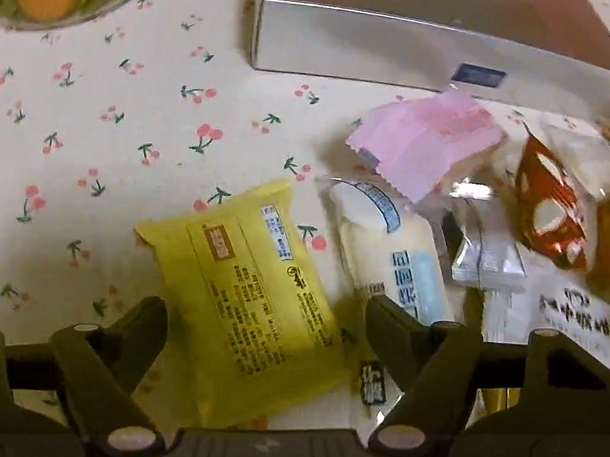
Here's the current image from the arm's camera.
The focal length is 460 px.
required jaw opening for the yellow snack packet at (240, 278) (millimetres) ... 50
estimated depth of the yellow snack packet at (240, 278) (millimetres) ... 155
